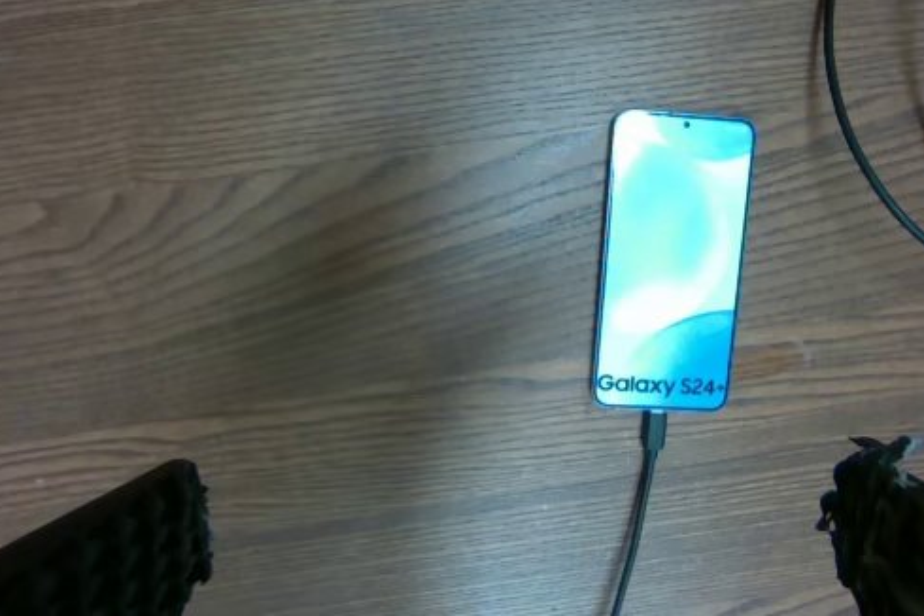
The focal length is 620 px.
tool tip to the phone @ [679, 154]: 26.1 cm
